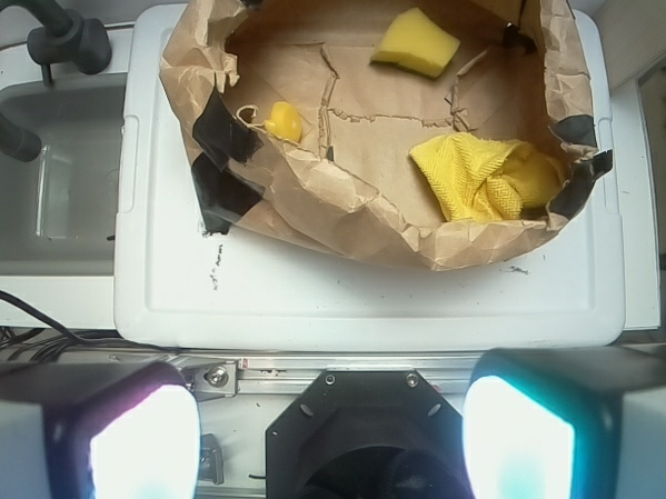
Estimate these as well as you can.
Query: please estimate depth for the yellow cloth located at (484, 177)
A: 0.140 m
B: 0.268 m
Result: B
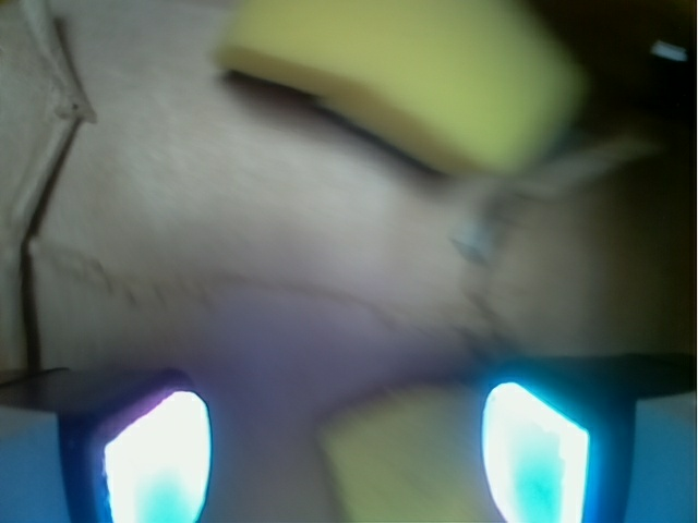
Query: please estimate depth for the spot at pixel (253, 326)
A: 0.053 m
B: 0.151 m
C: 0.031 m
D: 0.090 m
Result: D
